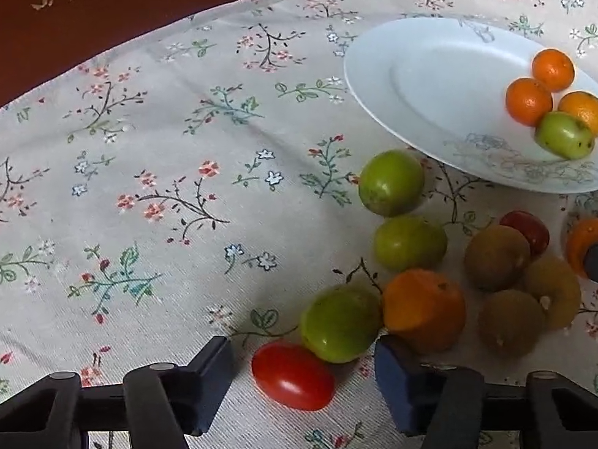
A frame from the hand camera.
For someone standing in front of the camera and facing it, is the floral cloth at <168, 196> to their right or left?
right
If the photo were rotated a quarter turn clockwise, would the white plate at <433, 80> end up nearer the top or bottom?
bottom
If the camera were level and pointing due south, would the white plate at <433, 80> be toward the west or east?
west
